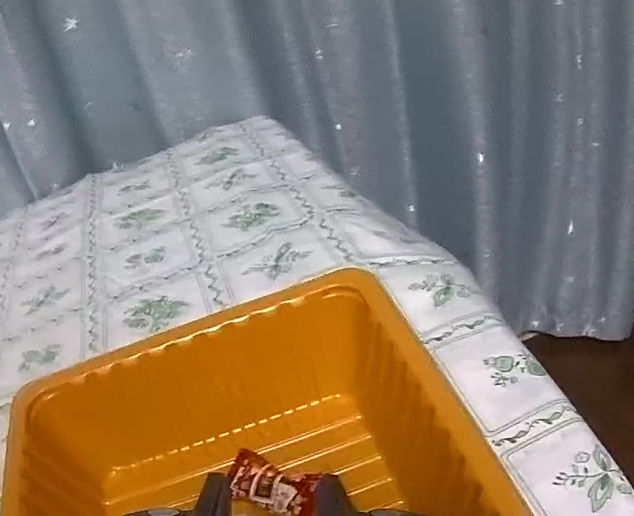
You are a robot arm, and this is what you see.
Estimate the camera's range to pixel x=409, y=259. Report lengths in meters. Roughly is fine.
Somewhere near 0.43 m.
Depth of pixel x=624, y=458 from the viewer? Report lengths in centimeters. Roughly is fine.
Close to 107 cm.
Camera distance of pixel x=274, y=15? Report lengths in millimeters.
Around 783 mm.
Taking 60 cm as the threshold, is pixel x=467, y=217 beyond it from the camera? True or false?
True.
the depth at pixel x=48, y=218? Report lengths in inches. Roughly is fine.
I'd say 26 in.
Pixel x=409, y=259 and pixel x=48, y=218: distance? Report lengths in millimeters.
Estimated: 453 mm.
